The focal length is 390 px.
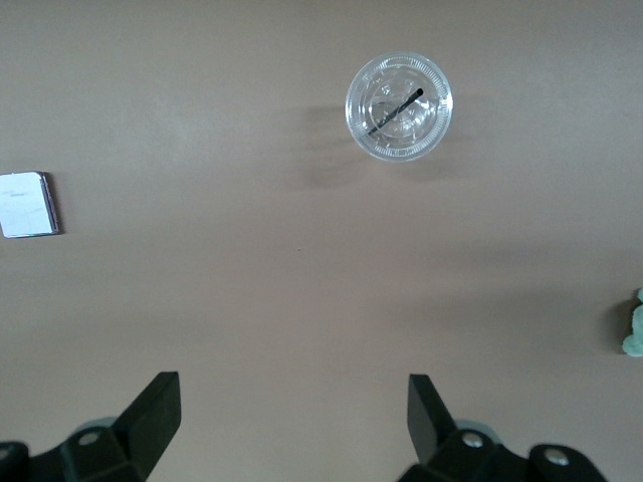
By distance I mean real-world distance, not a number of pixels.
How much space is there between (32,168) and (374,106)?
47.9cm

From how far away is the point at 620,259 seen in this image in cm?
51.2

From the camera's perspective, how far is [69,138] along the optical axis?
1.712 ft

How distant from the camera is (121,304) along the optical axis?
56.2 centimetres

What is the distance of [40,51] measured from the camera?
1.650ft

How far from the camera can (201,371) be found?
575 millimetres

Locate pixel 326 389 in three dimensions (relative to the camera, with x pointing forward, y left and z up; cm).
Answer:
(56.9, -0.3, -21.5)

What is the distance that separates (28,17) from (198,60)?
0.23 m

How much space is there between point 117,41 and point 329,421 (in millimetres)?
599

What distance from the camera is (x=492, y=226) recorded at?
513 mm

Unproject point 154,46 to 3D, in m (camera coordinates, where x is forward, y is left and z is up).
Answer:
(0.494, 0.218, 0.251)

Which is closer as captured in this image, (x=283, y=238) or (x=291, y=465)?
(x=283, y=238)

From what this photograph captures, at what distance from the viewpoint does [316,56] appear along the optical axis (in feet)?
1.59

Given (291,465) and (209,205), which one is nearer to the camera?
(209,205)

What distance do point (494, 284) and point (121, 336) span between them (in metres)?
0.54

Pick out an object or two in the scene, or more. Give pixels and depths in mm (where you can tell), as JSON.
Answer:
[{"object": "pale plush", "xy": [637, 336]}, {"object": "phone", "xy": [27, 204], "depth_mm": 529}]

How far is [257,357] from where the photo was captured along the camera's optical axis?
56.6 cm
